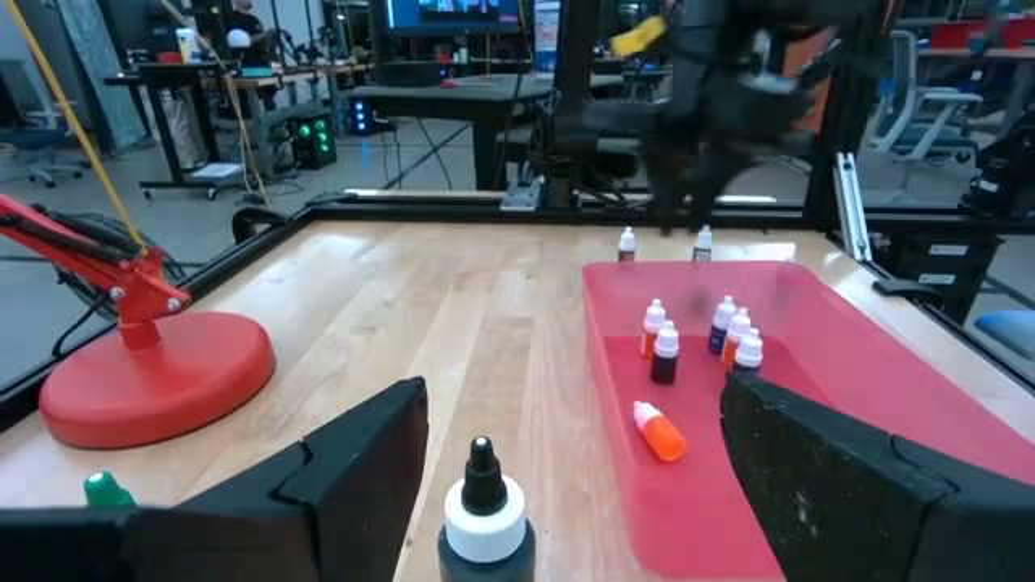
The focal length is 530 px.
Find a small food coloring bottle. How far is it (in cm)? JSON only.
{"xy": [667, 442], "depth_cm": 32.8}
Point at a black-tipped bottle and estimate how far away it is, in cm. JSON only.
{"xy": [487, 535], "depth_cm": 17.1}
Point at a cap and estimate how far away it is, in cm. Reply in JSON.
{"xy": [749, 350], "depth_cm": 39.0}
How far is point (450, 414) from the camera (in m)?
0.38
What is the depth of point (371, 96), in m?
1.28
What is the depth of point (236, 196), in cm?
382.8
